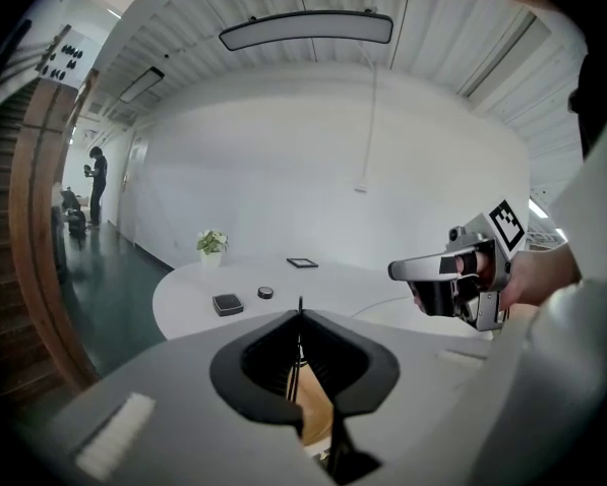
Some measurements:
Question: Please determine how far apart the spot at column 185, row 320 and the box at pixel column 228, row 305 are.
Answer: 10.5 centimetres

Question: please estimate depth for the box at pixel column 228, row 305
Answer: 34.1 centimetres

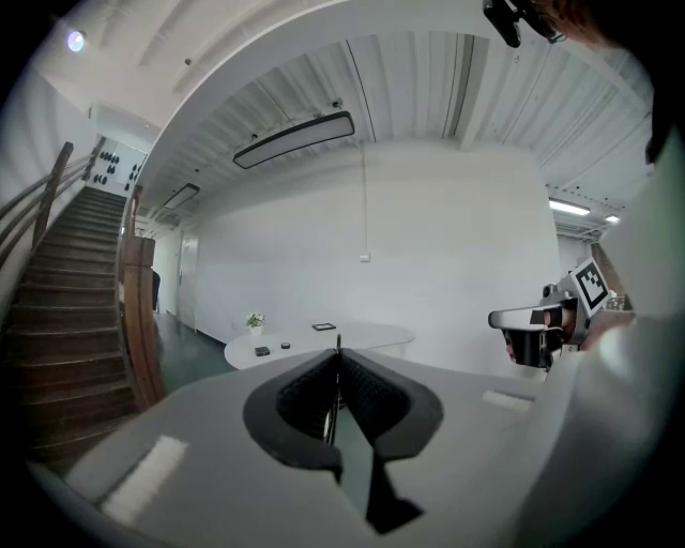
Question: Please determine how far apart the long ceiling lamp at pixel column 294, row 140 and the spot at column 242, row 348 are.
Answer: 154.0 centimetres

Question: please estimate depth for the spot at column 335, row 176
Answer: 161.2 centimetres

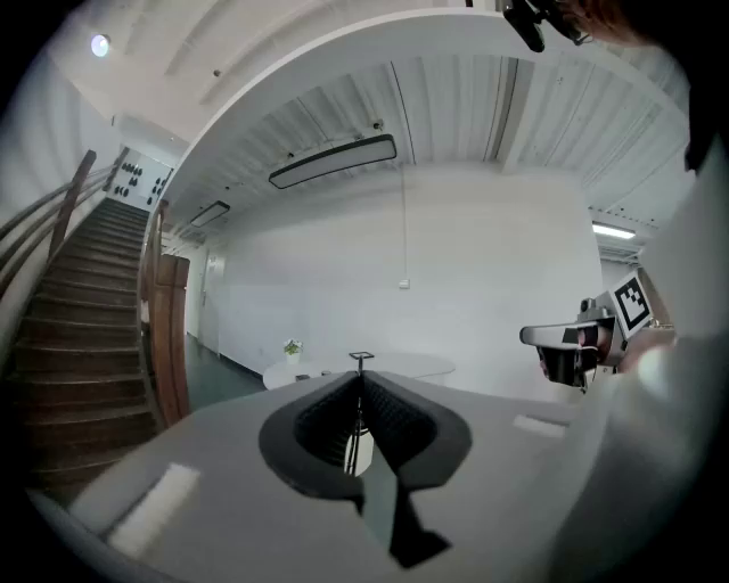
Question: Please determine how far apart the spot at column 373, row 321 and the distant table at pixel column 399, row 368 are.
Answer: 59.2 centimetres

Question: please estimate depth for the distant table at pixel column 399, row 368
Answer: 100.6 centimetres

